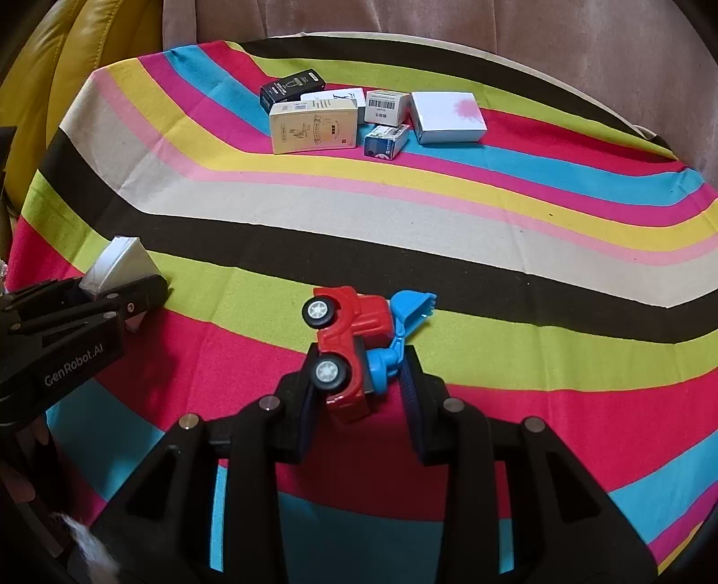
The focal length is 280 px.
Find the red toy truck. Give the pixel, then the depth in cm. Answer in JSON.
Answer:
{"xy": [345, 341], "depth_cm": 10.3}

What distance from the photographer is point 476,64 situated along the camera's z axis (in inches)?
10.64

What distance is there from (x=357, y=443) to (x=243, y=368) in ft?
0.214

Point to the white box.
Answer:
(119, 265)

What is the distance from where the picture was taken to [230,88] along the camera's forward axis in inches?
10.72

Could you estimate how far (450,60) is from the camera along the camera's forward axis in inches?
10.90

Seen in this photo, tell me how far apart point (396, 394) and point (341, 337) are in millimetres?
41

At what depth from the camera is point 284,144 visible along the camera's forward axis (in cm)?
26.6

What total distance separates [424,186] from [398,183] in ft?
0.081

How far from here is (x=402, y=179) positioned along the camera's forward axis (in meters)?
0.242

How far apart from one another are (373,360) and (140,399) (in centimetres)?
12.9

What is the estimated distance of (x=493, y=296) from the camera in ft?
0.518

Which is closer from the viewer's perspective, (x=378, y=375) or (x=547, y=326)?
(x=378, y=375)

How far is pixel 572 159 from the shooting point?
0.278m

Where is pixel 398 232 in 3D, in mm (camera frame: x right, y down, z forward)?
(26, -38, 193)

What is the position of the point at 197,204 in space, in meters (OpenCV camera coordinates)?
(-0.147, -0.073, 0.209)

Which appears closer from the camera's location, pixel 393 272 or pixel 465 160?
pixel 393 272

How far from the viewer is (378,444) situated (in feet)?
0.343

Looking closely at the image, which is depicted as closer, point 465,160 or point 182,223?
point 182,223
